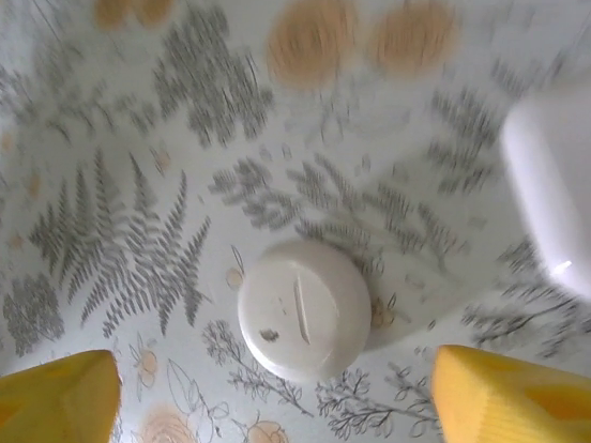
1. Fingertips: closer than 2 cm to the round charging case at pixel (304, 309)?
no
